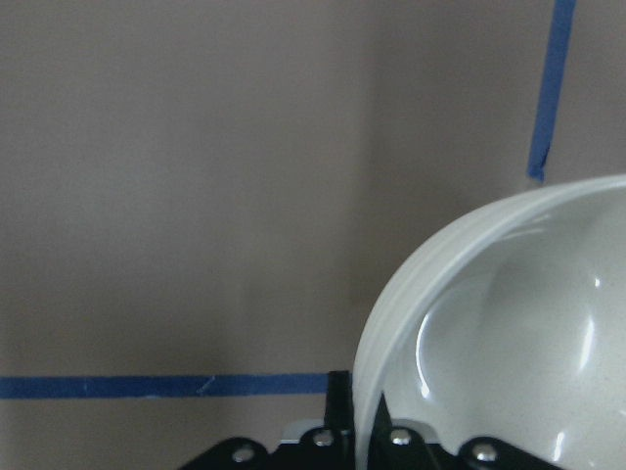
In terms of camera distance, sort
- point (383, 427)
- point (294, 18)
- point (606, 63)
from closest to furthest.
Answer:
1. point (383, 427)
2. point (294, 18)
3. point (606, 63)

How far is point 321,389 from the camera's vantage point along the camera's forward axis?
0.666ft

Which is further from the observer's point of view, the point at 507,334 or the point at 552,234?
the point at 507,334

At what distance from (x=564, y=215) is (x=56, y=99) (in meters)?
0.194

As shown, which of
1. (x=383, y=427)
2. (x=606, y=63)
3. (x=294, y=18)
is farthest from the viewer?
(x=606, y=63)

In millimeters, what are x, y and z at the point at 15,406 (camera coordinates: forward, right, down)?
(182, -121, 68)

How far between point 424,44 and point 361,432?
0.148 metres

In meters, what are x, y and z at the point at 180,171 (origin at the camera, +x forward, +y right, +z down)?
(0.177, -0.053, -0.025)

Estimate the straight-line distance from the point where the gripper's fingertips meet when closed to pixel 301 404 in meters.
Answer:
0.049

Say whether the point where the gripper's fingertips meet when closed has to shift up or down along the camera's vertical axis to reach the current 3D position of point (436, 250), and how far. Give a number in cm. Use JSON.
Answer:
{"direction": "up", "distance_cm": 5.3}

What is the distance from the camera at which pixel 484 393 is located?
210 mm

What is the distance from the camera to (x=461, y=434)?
0.686 ft

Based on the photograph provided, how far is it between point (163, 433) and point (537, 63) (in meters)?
0.225

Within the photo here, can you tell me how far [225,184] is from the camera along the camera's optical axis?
180 mm

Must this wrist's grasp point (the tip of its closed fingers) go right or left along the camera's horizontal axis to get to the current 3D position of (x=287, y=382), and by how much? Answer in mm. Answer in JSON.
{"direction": "left", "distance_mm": 25}

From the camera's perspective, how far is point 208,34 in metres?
0.170

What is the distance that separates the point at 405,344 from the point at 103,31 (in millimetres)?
174

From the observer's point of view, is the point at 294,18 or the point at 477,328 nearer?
the point at 294,18

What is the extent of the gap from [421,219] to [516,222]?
0.054m

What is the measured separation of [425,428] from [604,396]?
11.0cm

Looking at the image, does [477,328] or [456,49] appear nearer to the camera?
[456,49]

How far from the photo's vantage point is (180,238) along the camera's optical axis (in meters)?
0.181

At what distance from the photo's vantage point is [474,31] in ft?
0.611

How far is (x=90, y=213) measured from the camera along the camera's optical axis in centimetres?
17.4

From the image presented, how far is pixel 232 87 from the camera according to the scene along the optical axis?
0.572 ft

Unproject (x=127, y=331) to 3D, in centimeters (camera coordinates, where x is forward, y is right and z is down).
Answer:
(18.4, -7.6, 3.8)

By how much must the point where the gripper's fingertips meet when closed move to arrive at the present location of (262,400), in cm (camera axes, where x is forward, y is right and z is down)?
(3.9, -3.6, 1.5)
